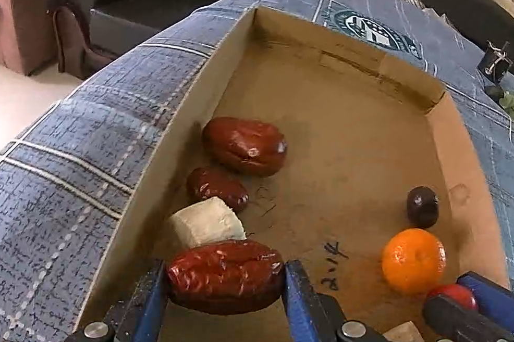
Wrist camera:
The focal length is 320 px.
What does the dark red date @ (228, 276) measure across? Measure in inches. 1.0
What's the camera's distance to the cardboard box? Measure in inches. 9.1
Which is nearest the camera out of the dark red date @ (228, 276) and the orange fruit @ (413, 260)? dark red date
